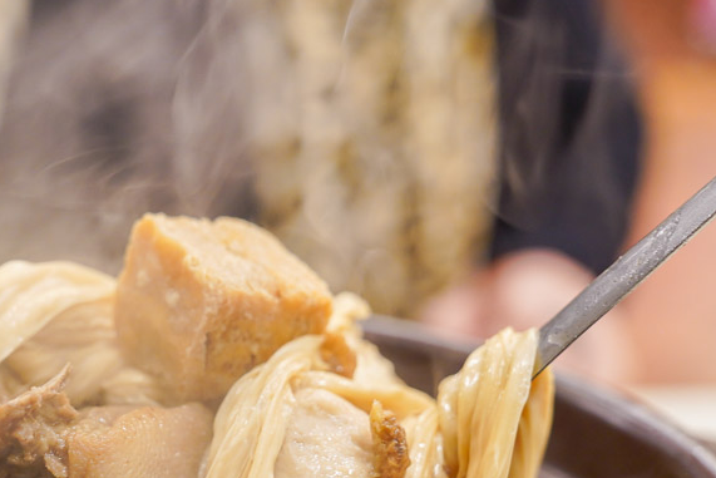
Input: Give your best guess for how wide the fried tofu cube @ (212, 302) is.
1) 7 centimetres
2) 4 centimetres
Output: 2) 4 centimetres
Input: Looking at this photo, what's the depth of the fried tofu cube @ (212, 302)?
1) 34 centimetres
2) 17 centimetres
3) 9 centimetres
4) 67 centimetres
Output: 1) 34 centimetres
